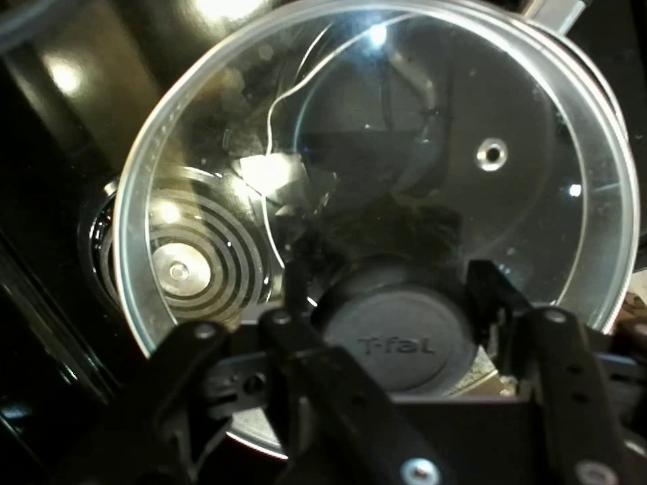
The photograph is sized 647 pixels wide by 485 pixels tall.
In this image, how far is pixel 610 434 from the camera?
3.11 inches

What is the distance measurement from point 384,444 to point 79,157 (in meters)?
0.397

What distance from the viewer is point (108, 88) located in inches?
14.70

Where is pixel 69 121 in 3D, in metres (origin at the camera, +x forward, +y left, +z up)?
(0.385, 0.203, 0.096)

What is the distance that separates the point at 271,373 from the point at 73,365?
43.1 centimetres

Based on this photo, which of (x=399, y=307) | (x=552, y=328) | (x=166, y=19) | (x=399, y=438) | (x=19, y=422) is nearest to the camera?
(x=399, y=438)

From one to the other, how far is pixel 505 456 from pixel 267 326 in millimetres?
59

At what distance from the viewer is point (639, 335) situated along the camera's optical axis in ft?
0.390

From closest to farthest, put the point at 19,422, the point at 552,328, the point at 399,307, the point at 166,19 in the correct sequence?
the point at 552,328 → the point at 399,307 → the point at 166,19 → the point at 19,422

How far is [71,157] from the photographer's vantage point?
1.304 feet

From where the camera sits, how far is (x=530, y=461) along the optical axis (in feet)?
0.275

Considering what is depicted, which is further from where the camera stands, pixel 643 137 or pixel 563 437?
pixel 643 137

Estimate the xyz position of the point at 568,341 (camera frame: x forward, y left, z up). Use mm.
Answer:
(111, -54, -22)

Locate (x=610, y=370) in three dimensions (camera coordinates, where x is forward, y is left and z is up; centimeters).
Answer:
(11.7, -6.6, -2.9)

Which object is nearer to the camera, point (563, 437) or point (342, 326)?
point (563, 437)

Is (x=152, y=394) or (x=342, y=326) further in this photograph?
(x=342, y=326)

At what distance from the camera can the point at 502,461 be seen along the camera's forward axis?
0.084m

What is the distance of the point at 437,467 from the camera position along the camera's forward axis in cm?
7.1

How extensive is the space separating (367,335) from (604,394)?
66 mm

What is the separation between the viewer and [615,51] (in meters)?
0.342

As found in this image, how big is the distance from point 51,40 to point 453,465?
0.404 metres

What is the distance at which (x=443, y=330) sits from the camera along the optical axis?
0.147 meters
